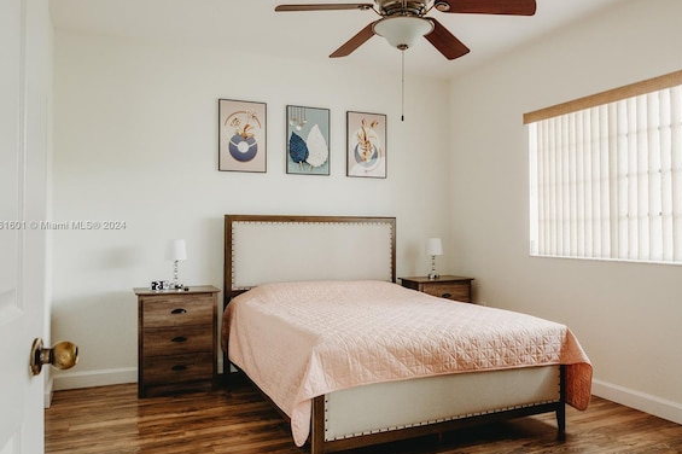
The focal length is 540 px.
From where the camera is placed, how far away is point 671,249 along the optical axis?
340 cm

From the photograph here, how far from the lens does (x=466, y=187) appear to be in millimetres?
5330

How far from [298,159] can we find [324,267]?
995 millimetres

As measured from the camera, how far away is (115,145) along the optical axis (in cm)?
431

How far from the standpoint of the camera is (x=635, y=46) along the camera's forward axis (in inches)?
141

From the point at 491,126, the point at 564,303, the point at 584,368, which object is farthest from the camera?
the point at 491,126

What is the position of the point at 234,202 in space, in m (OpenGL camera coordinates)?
(-0.91, 0.21, -4.64)

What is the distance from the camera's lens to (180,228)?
446cm

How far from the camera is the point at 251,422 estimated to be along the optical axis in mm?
3359

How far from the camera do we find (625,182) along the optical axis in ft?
12.2

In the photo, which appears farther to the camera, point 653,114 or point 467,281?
point 467,281

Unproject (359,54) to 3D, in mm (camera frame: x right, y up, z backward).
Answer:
(161, 1519, -4736)

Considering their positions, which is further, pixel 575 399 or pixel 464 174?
pixel 464 174

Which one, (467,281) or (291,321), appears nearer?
(291,321)

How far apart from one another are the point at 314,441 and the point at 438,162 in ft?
11.9

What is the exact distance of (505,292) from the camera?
481cm

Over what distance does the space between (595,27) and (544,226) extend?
1.58 metres

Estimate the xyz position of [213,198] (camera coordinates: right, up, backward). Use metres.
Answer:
(-1.08, 0.24, -4.57)

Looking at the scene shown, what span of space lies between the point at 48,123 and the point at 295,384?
2.83 m

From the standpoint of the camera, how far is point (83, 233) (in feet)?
13.9

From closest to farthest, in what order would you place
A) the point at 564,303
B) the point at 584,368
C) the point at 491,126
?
the point at 584,368 < the point at 564,303 < the point at 491,126

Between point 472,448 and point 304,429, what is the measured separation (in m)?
0.99

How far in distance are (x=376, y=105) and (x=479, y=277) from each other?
1.94 metres
